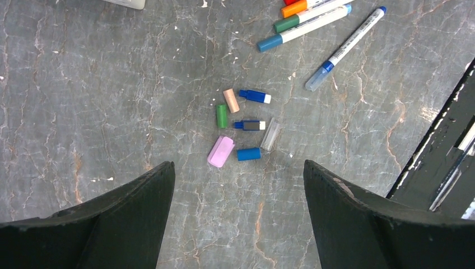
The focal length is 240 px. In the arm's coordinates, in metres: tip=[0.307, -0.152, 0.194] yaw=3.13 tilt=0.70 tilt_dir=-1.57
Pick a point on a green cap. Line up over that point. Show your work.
Green cap: at (285, 23)
Spot straight below the gripper: (240, 125)
Offset right in the image ≈ 0.057 m
Offset up in the image ≈ 0.127 m
Image right, in the arm's axes = (cos(yaw), sin(yaw)) = (cos(3.13), sin(3.13)) = (-1.000, 0.012)
Image up, in the arm's axes = (-sin(yaw), cos(yaw)) = (-0.012, -1.000)
Move = offset right × image right + offset up × image up = 0.057 × (-1.000, 0.012) + 0.127 × (-0.012, -1.000) = (-0.059, -0.126) m
New position = tip + move = (0.307, -0.152) + (-0.059, -0.126) = (0.248, -0.278) m
Distance to move = √((-0.059)² + (-0.126)²) = 0.139 m
Already lined up (within 0.02 m)? 0.139 ≥ 0.02, so no
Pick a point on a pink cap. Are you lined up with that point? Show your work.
Pink cap: at (223, 147)
Spot straight below the gripper: (240, 125)
Offset right in the image ≈ -0.023 m
Offset up in the image ≈ -0.026 m
Image right, in the arm's axes = (cos(yaw), sin(yaw)) = (cos(3.13), sin(3.13)) = (-1.000, 0.012)
Image up, in the arm's axes = (-sin(yaw), cos(yaw)) = (-0.012, -1.000)
Move = offset right × image right + offset up × image up = -0.023 × (-1.000, 0.012) + (-0.026) × (-0.012, -1.000) = (0.023, 0.026) m
New position = tip + move = (0.307, -0.152) + (0.023, 0.026) = (0.330, -0.126) m
Distance to move = √(0.023² + 0.026²) = 0.035 m
Lined up (within 0.02 m)? 0.035 ≥ 0.02, so no
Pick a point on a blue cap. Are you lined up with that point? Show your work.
Blue cap: at (269, 43)
Spot straight below the gripper: (240, 125)
Offset right in the image ≈ 0.037 m
Offset up in the image ≈ 0.103 m
Image right, in the arm's axes = (cos(yaw), sin(yaw)) = (cos(3.13), sin(3.13)) = (-1.000, 0.012)
Image up, in the arm's axes = (-sin(yaw), cos(yaw)) = (-0.012, -1.000)
Move = offset right × image right + offset up × image up = 0.037 × (-1.000, 0.012) + 0.103 × (-0.012, -1.000) = (-0.038, -0.103) m
New position = tip + move = (0.307, -0.152) + (-0.038, -0.103) = (0.269, -0.255) m
Distance to move = √((-0.038)² + (-0.103)²) = 0.110 m
Lined up (within 0.02 m)? 0.110 ≥ 0.02, so no
